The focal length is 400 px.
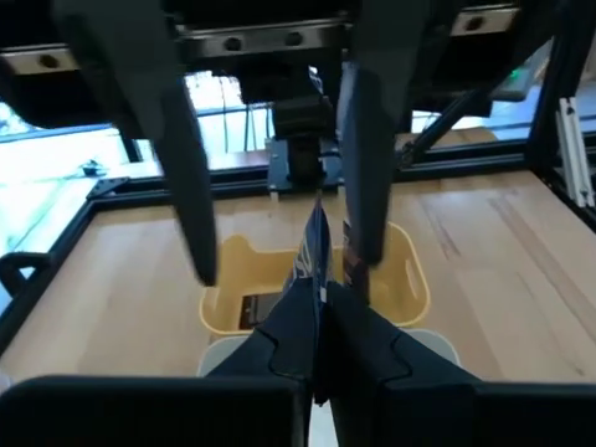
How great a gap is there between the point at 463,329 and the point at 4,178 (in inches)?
134.21

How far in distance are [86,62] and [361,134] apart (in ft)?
0.265

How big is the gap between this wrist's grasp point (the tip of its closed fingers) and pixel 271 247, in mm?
443

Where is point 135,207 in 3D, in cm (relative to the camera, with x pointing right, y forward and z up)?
(-27.5, 66.7, 2.6)

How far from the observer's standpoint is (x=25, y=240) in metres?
2.190

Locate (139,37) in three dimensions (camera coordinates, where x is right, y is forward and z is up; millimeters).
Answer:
(-42, 105, 50)

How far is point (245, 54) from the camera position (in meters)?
0.136

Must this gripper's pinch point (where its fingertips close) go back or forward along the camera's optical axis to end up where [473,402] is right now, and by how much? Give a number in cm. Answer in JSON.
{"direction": "back", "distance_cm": 7.3}

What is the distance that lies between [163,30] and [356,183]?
0.217 ft

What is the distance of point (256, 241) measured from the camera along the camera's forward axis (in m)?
0.565

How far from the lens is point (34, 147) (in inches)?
127.74

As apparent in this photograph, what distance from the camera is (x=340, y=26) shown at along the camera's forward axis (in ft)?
0.430

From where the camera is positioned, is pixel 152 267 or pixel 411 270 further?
pixel 152 267

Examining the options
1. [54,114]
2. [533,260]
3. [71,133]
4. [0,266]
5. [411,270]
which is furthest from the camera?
[71,133]

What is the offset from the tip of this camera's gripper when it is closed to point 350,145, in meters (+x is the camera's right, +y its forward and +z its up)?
(0.011, 0.005, 0.042)

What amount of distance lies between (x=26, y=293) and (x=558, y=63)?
2.495 feet

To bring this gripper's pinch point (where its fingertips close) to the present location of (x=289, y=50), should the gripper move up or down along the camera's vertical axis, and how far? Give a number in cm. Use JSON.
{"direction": "up", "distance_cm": 7.9}

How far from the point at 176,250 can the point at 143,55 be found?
18.99 inches

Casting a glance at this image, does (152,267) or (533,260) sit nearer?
(533,260)

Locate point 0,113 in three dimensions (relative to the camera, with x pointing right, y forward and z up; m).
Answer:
(-2.391, 3.085, 0.885)

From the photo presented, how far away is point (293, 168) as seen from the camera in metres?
0.635

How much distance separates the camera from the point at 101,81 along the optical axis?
117 millimetres

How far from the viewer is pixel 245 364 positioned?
61mm

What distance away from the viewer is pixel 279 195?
64.9 cm

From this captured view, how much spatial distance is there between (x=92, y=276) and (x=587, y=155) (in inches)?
29.36

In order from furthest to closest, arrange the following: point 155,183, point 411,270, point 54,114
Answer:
point 155,183
point 411,270
point 54,114

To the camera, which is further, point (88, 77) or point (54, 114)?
point (54, 114)
